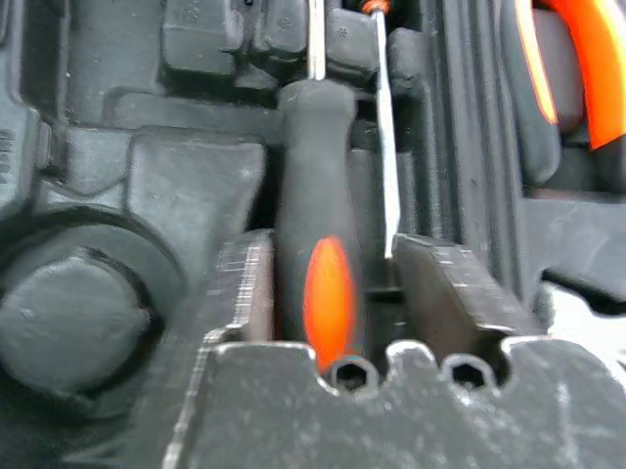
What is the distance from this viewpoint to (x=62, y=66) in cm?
10.5

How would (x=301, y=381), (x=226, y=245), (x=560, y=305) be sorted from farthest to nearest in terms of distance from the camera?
(x=560, y=305)
(x=226, y=245)
(x=301, y=381)

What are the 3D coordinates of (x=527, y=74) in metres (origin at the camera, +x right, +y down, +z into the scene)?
(0.064, -0.045, 0.113)

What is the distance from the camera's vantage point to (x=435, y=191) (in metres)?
0.108

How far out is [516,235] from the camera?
0.342 ft

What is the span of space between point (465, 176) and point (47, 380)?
0.110m

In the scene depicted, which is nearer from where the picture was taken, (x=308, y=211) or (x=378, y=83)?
(x=308, y=211)

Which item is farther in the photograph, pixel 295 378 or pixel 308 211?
pixel 308 211

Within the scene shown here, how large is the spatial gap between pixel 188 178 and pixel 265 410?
0.205ft

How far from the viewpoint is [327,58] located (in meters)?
0.111

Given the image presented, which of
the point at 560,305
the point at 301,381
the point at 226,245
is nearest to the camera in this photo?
the point at 301,381

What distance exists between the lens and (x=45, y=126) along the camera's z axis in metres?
0.093

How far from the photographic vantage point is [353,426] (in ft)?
0.144

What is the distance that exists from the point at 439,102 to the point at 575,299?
69 millimetres

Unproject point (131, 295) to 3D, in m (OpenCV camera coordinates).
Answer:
(-0.041, 0.015, 0.087)

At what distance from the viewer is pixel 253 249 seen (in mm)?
77

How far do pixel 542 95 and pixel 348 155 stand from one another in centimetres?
6.7

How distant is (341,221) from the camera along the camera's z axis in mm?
88

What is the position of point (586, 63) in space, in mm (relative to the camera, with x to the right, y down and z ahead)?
(93, -56, 130)

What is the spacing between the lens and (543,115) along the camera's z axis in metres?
0.113

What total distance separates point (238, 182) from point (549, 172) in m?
0.090

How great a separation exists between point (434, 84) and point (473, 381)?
89mm

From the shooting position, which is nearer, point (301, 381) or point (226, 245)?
point (301, 381)
